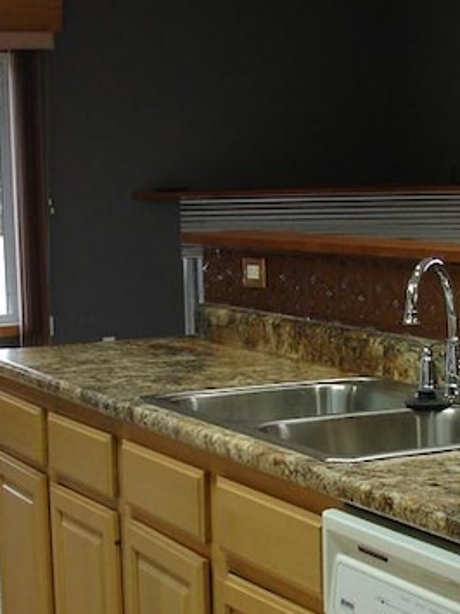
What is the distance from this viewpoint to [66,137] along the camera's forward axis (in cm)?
869

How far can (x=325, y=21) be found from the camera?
30.4 ft

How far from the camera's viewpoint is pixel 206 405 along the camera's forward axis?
3350 mm

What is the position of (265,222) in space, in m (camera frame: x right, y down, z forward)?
(0.19, -0.46, 8.59)

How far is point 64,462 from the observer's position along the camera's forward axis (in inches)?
141

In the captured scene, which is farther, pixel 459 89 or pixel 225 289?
pixel 459 89

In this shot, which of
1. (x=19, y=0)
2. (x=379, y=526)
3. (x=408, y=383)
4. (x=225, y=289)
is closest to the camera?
(x=379, y=526)

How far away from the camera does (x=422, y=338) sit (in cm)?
348

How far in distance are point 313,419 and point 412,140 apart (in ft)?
20.8

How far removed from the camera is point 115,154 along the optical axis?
881 centimetres

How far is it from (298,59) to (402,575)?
7256 millimetres

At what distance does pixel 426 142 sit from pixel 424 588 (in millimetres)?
7135

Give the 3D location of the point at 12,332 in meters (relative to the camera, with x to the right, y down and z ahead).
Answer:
(-1.21, 0.15, 8.88)

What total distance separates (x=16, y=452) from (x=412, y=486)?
5.89 ft

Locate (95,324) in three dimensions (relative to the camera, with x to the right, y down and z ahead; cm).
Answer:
(-74, 10, 884)

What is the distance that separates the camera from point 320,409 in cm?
347

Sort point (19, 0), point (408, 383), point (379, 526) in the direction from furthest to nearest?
1. point (19, 0)
2. point (408, 383)
3. point (379, 526)

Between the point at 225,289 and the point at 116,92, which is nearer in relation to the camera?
the point at 225,289

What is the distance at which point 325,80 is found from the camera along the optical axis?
9312 millimetres

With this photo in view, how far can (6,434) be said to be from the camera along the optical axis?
397 cm

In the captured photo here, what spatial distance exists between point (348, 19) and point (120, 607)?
652 centimetres

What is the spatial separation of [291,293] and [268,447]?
150 centimetres
